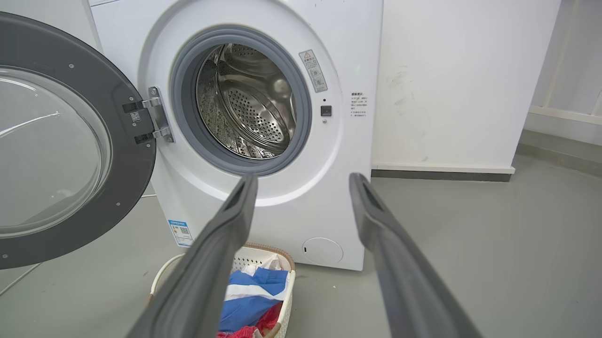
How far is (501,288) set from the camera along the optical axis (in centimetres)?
59.6

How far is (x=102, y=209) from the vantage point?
1.687ft

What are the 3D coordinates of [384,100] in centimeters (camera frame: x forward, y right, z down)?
(99.0, 36.8, -28.8)

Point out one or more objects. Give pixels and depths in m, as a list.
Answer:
- white wall [446, 94]: 0.926 m

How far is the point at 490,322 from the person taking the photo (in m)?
0.527

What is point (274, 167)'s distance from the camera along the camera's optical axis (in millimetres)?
571

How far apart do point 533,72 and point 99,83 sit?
1.340 metres

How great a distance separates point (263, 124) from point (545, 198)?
3.895 ft

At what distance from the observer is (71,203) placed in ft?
1.539

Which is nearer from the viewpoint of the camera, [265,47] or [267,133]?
[265,47]

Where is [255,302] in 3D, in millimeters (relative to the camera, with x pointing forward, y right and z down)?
(510, -96, 299)

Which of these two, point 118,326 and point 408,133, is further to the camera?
point 408,133

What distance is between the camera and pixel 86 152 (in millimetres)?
461

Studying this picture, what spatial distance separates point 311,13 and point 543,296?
2.858 ft

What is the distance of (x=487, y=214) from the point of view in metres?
0.854

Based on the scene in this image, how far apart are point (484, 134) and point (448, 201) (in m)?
0.331

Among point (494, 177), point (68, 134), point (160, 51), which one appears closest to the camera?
point (68, 134)

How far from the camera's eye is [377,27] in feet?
1.240
